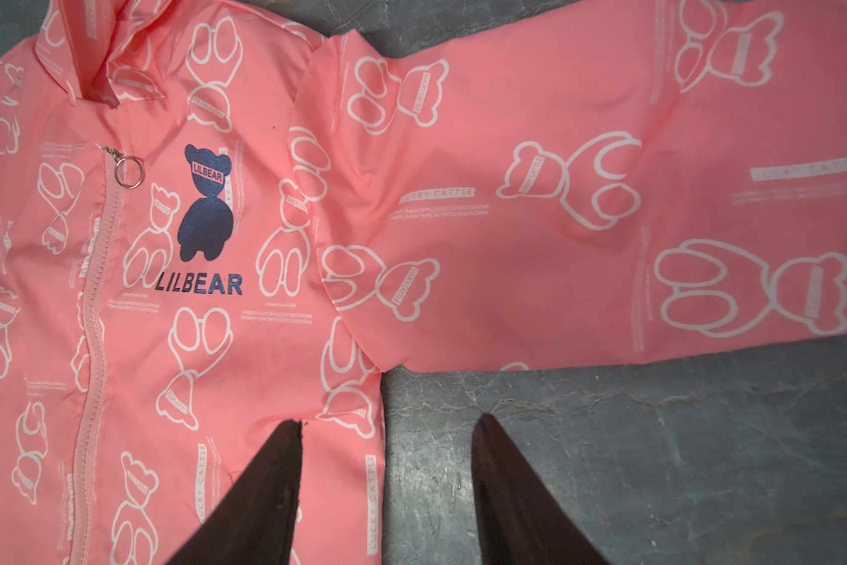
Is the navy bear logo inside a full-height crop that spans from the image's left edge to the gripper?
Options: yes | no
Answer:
yes
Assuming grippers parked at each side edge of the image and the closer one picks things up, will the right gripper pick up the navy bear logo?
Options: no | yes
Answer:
no
